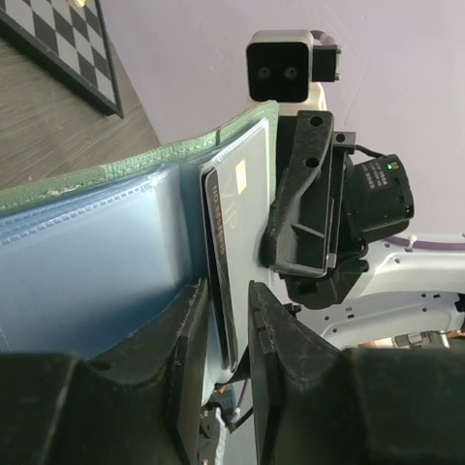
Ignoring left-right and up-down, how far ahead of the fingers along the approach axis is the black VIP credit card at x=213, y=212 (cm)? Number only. 1.8
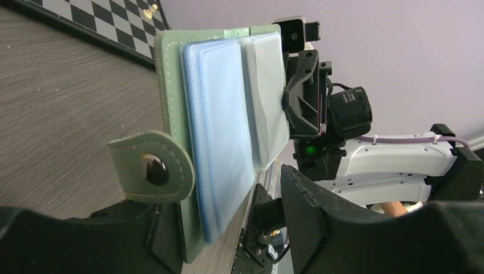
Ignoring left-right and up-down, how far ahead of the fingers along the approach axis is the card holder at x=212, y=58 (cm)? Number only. 1.1
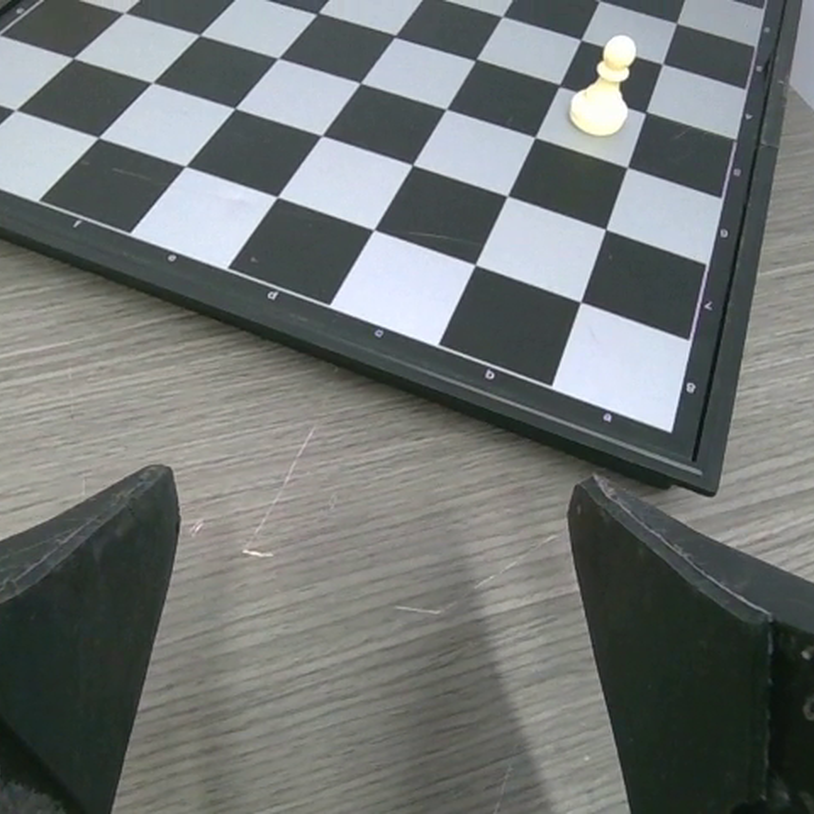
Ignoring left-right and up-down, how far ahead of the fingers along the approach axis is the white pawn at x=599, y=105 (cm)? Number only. 18.2
